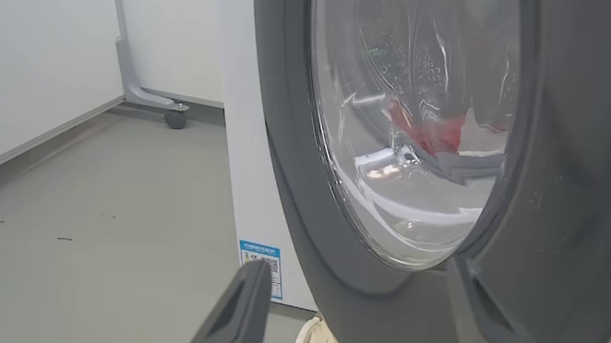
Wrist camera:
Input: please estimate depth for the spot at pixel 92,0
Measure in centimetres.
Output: 114.6
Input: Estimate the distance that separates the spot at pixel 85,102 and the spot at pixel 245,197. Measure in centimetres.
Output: 77.6
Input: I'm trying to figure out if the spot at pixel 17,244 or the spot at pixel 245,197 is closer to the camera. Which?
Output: spot at pixel 245,197
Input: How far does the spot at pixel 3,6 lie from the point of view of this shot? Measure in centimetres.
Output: 93.9
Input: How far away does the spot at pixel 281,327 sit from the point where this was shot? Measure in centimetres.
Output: 67.1
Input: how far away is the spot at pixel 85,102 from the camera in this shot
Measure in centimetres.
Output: 119.8
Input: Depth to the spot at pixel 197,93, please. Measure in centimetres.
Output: 131.5
